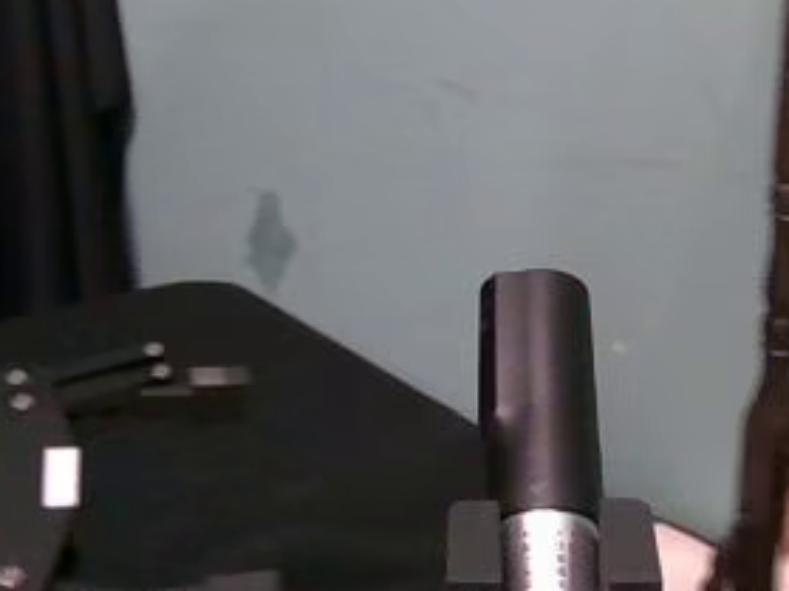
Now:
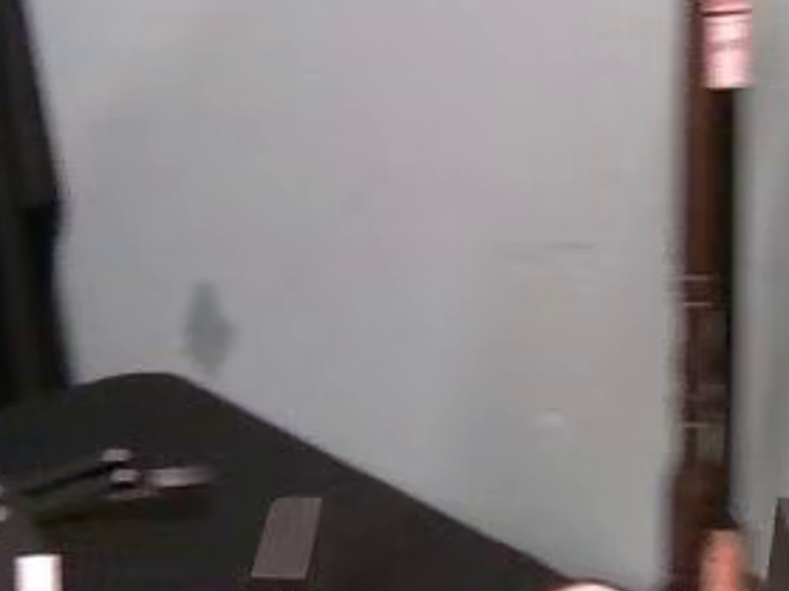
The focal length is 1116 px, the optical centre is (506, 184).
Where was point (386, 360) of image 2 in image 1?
[441, 275]
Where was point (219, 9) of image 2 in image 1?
out of view
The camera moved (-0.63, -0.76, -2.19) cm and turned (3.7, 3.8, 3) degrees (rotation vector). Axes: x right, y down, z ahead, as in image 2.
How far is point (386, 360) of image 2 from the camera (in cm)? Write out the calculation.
Same point in image 1: (441, 275)
Lens distortion: small
With the camera's turn undone = (441, 275) rotated by (-3.7, -3.8, -3) degrees = (372, 354)
Parallax in x = 372 − 386 = -14 px
Pixels from centre = 372 − 506 = -134 px
Depth = (focal length × move right − pixels from centre × move ahead) ÷ parallax = (1116 × (-0.63) − (-134) × (-2.19)) ÷ (-14) = (-703.08 − 293.46) ÷ (-14) = -996.54 ÷ (-14) = 71.2 cm
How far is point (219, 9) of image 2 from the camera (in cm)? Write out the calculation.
Same point in image 1: out of view, so can't triangulate
Estimated depth ≈ 80.6 cm
